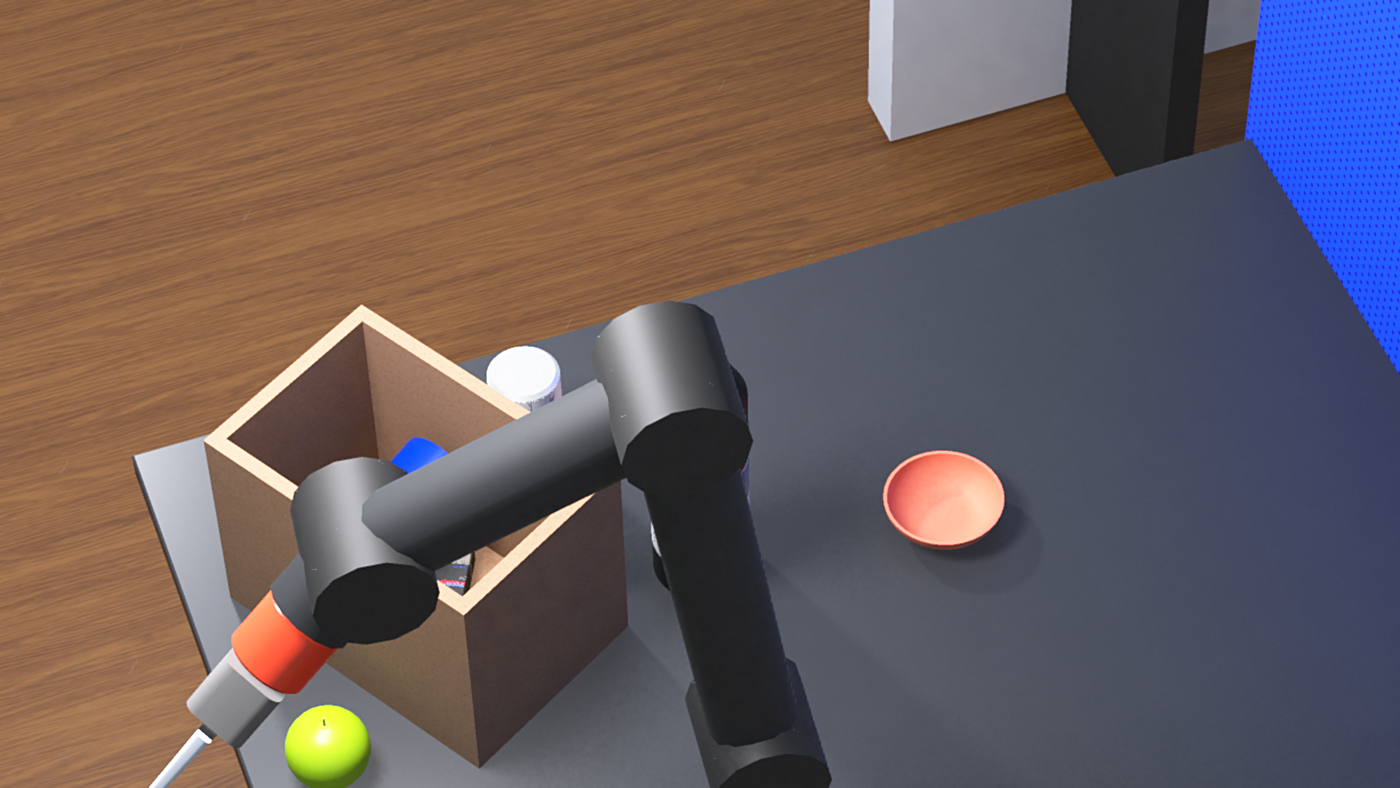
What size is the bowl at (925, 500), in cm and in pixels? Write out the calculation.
Physical span ≈ 10.8 cm
Edge pixels: (884, 500), (1003, 500)
Span in the image = 1003 − 884 = 119 px
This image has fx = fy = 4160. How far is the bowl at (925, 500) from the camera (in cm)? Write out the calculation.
Distance = focal length × physical span ÷ span in the image = 4160 × 10.8 ÷ 119 = 377.5 cm
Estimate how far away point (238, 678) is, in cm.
320.8
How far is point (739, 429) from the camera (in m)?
3.024
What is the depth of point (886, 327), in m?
3.935
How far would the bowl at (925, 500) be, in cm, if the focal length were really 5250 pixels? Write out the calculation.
Distance = focal length × physical span ÷ span in the image = 5250 × 10.8 ÷ 119 = 476.5 cm
